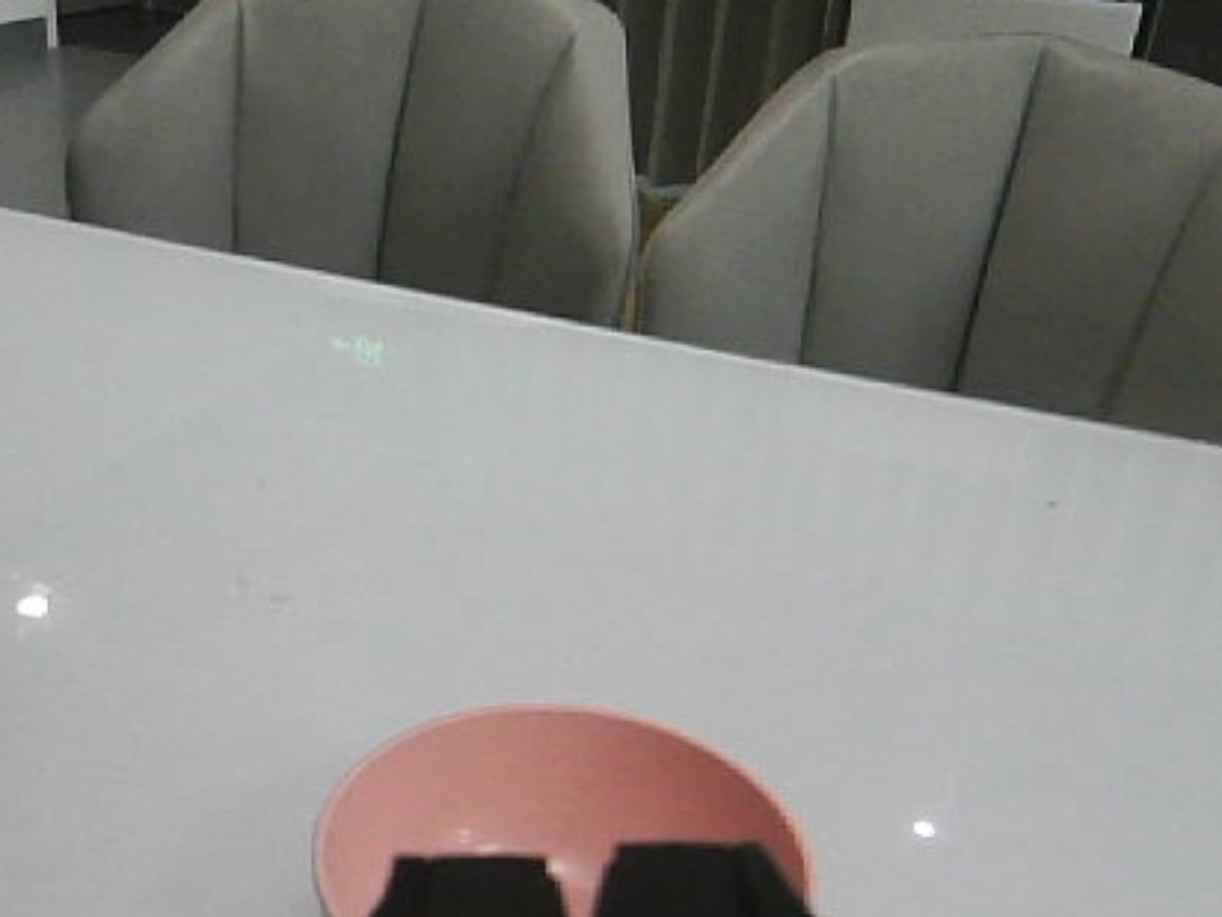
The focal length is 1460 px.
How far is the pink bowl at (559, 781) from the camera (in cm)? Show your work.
Physical span ≈ 13.4 cm
Edge pixels: (318, 832), (792, 826)
Apparent span = √((792 - 318)² + (832 - 826)²) = 474 px
Distance = focal length · physical span / apparent span = 1460 · 13.4 / 474 = 41.3 cm
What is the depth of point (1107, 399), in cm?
108.1
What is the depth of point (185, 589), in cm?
60.9
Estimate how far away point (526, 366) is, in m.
0.86
